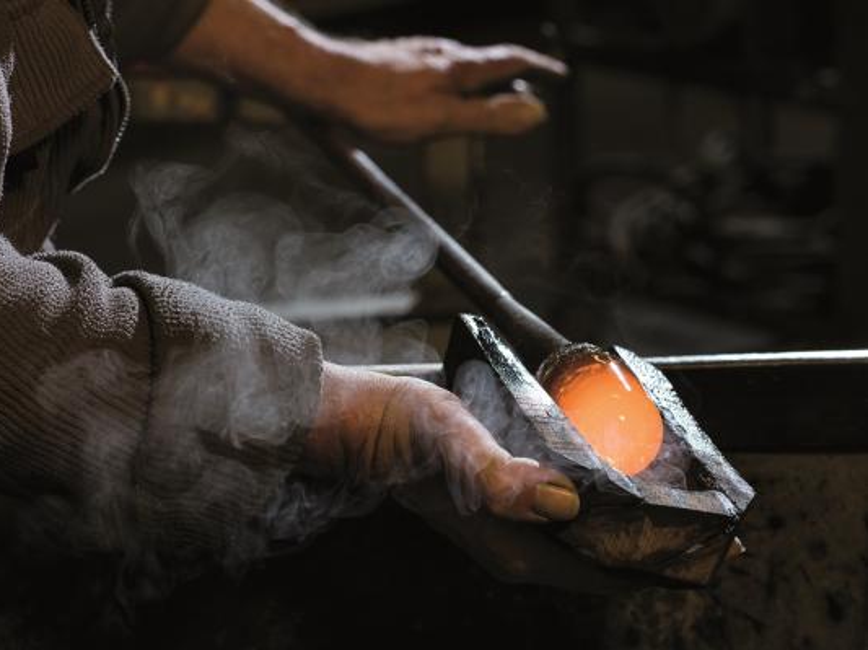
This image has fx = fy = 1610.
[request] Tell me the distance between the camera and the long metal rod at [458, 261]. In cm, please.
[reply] The long metal rod at [458, 261] sits about 103.6 cm away.
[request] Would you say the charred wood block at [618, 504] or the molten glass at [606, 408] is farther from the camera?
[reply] My answer is the molten glass.
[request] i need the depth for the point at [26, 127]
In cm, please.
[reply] 82.5 cm from the camera.
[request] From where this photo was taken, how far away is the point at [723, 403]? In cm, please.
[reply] I'd say 90.0 cm.
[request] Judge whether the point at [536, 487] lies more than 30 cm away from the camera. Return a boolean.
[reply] true
